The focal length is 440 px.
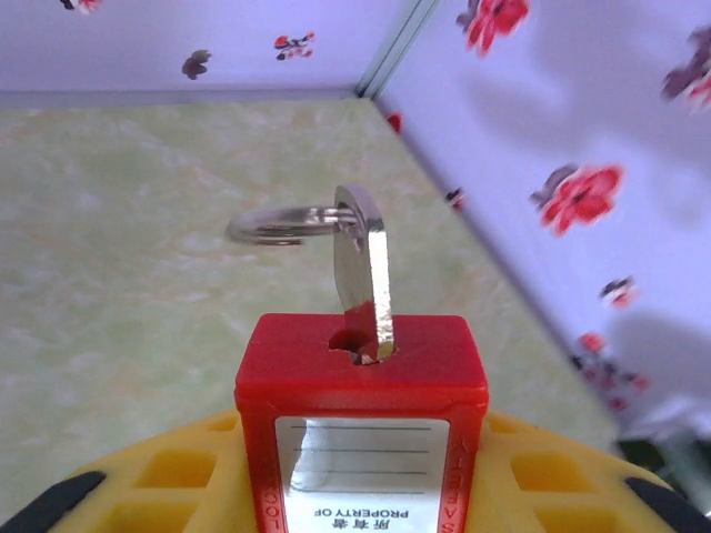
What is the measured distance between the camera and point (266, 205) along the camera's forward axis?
1.601ft

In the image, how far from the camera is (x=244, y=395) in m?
0.065

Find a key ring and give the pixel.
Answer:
(284,225)

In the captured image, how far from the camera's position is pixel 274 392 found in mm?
64

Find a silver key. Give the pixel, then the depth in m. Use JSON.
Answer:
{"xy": [363, 272], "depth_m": 0.069}

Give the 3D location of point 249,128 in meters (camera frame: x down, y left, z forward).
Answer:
(-0.172, 0.132, 0.542)

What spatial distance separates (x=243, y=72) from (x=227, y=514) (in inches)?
24.03

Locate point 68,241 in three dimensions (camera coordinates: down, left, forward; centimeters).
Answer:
(-2.1, 23.9, 36.1)

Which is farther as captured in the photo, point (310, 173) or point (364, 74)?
point (364, 74)

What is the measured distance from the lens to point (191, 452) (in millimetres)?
71

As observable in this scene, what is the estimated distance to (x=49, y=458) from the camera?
281 mm

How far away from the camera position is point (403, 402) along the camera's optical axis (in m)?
0.064

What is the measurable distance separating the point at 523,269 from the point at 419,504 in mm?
642

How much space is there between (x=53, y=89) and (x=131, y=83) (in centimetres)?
7.8

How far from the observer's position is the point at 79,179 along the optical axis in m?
0.395

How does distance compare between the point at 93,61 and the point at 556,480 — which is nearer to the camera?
the point at 556,480

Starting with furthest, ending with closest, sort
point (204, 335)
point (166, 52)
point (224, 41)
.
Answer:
point (224, 41), point (166, 52), point (204, 335)

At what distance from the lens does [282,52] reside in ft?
1.932

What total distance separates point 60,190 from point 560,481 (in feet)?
1.441
